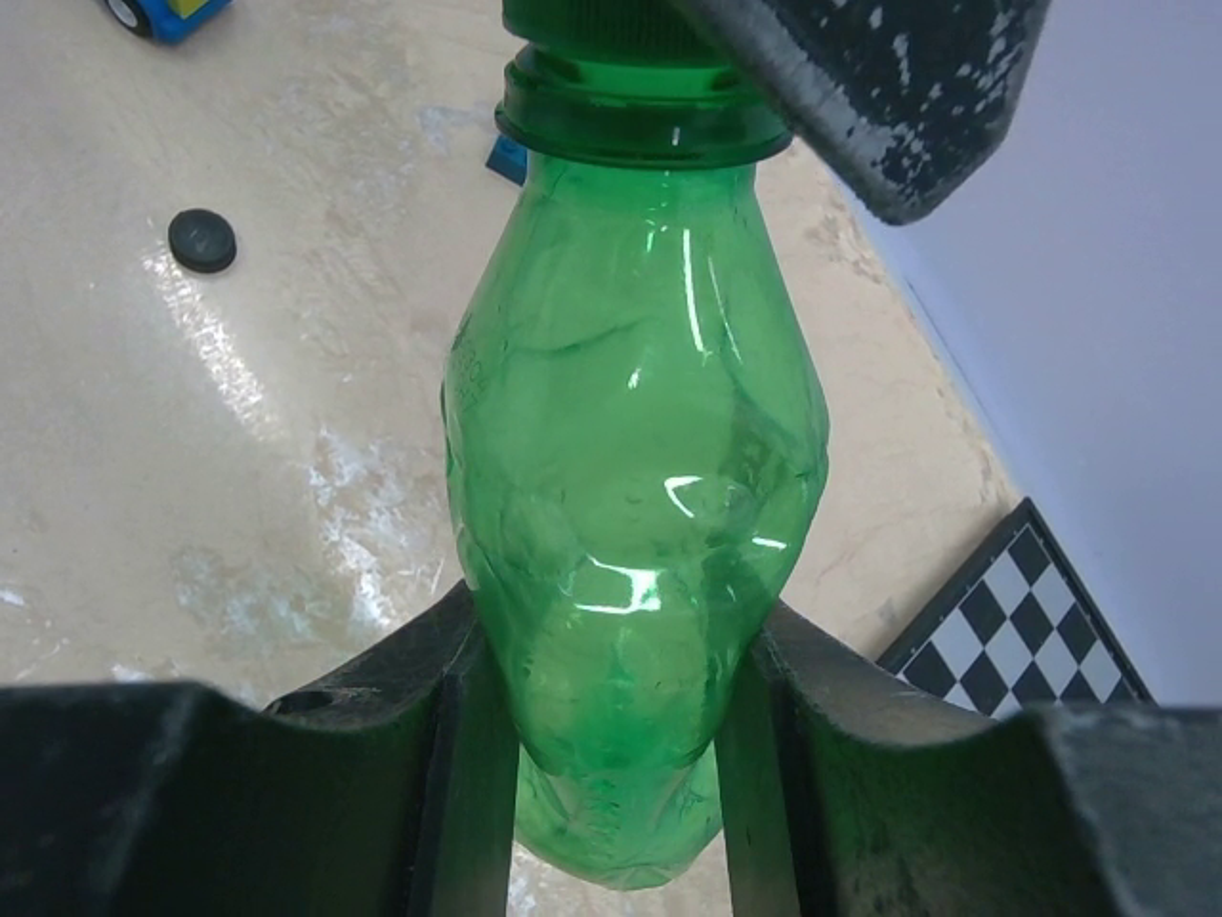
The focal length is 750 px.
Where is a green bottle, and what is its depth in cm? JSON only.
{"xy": [634, 405], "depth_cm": 8.3}
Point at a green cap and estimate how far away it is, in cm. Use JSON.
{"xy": [652, 33], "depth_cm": 6.6}
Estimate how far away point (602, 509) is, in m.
0.085
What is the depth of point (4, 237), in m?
0.342
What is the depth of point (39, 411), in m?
0.333
